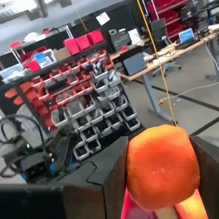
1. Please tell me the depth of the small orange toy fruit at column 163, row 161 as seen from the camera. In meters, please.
0.086 meters
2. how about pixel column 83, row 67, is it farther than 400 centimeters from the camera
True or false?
false
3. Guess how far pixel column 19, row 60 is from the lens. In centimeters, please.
428.4 centimeters
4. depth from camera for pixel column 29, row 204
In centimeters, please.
3.8 centimeters
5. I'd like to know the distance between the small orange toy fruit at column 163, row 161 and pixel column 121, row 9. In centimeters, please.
520.4 centimeters
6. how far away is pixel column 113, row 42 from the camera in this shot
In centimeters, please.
463.5 centimeters
